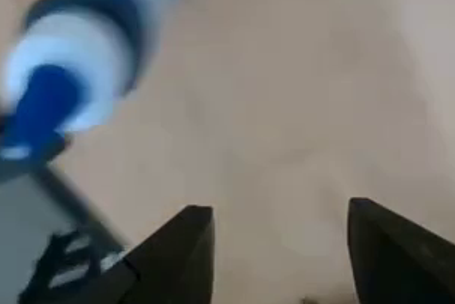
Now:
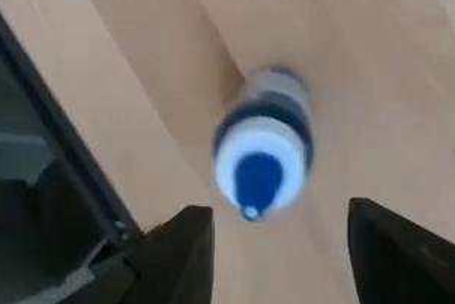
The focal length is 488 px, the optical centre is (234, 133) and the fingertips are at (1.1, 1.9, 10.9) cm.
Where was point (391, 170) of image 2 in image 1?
[266, 37]
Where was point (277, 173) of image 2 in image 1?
[73, 93]
